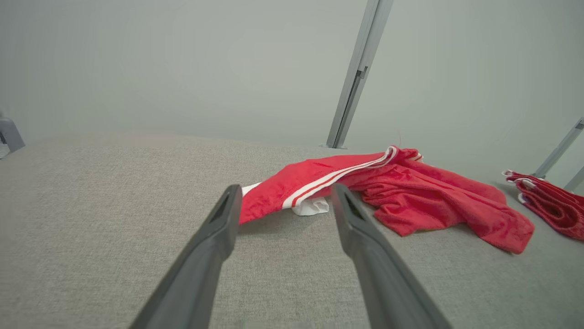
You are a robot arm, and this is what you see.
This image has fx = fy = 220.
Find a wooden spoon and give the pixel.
wooden spoon not visible
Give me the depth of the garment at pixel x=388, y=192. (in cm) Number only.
27.5
